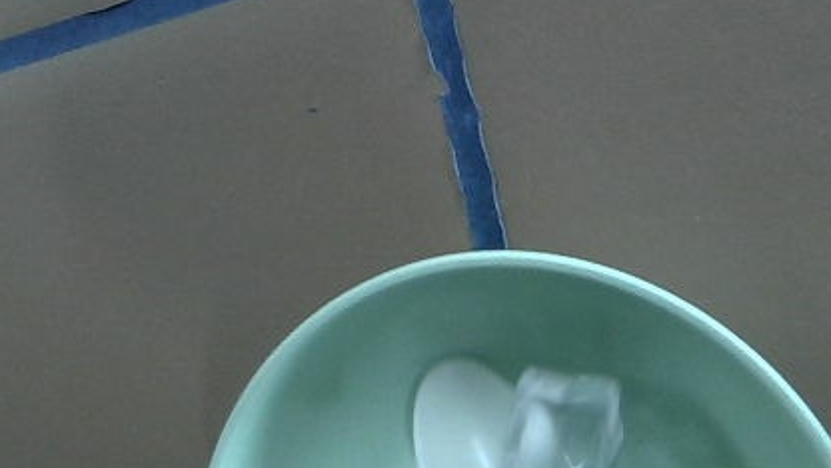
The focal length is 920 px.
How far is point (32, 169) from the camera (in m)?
0.276
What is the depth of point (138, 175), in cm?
26.6
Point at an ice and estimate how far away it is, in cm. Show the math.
Position in the image: (568, 423)
Opposite edges: (510, 433), (619, 451)
Apparent size = √((619 - 510)² + (451 - 433)²) = 110 px
Actual size ≈ 2.5 cm
Distance from the camera = focal length × actual size / apparent size = 920 × 2.5 / 110 = 20.9 cm
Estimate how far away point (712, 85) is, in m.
0.224
